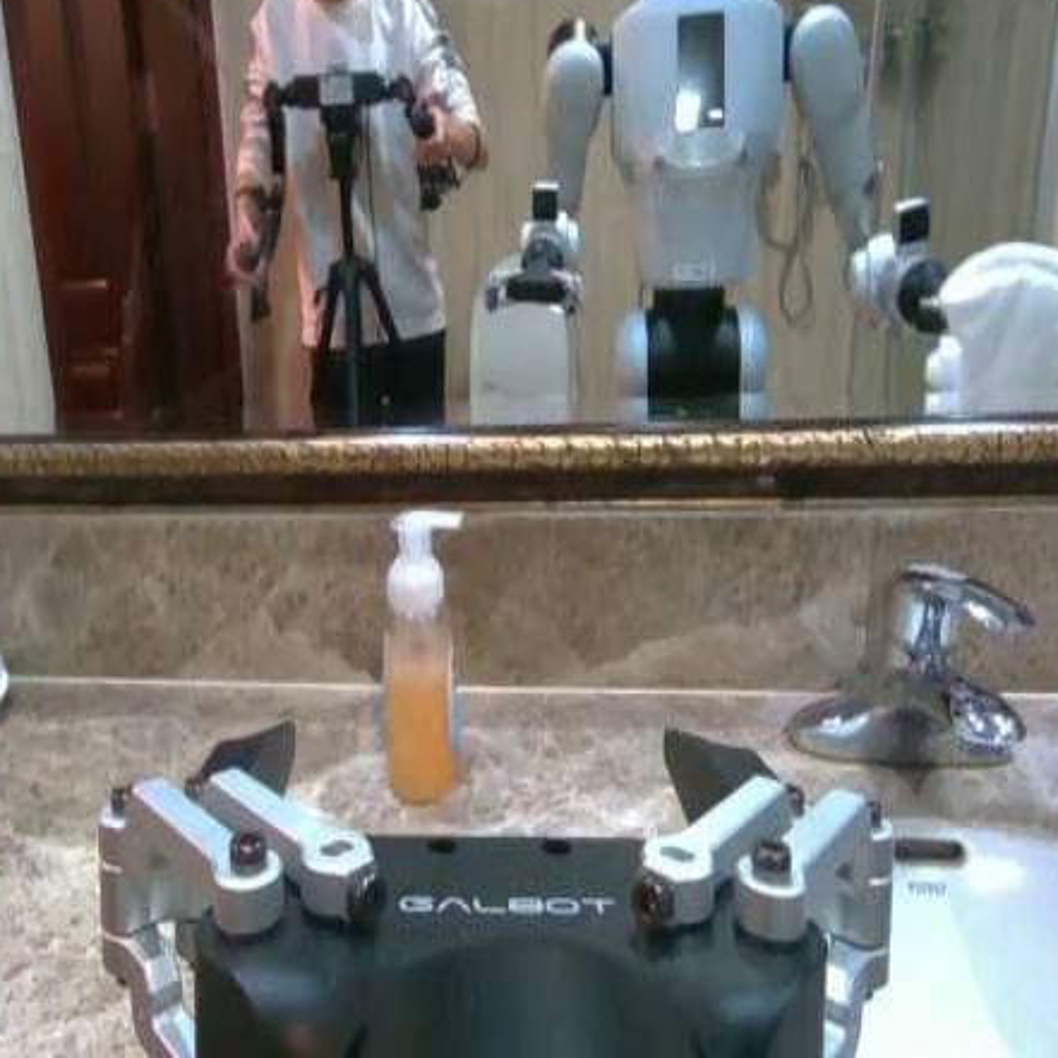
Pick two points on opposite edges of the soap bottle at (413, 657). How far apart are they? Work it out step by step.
Actual size ≈ 4.9 cm
Opposite edges: (384, 657), (454, 659)
Apparent size = sqrt((454 - 384)^2 + (659 - 657)^2) = 70 px
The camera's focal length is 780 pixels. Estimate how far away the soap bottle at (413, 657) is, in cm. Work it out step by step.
Distance = focal length * actual size / apparent size = 780 * 4.9 / 70 = 54.6 cm
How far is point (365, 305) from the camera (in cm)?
166.1
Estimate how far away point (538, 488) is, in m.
0.635
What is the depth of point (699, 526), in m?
0.626
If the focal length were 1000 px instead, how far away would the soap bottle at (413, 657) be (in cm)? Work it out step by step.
Distance = focal length * actual size / apparent size = 1000 * 4.9 / 70 = 70.0 cm
